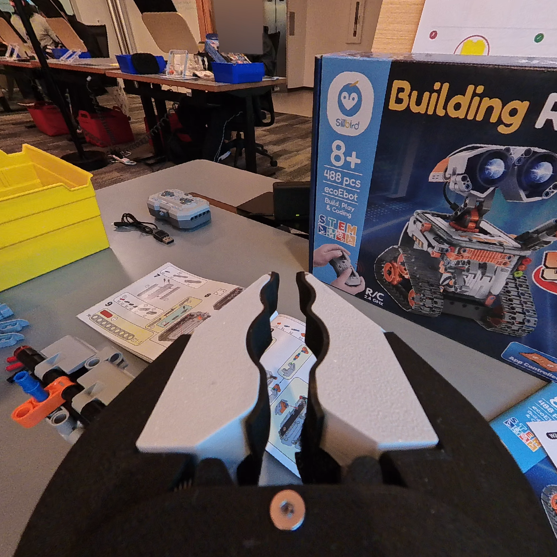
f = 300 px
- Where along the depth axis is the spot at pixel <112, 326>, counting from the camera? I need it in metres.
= 0.321
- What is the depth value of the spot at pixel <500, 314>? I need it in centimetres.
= 25.3
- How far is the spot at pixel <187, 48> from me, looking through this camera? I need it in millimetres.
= 2176
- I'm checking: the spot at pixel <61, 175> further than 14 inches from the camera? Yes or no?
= Yes
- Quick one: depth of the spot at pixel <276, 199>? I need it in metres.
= 0.494
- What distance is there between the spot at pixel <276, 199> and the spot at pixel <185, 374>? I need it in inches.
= 17.3
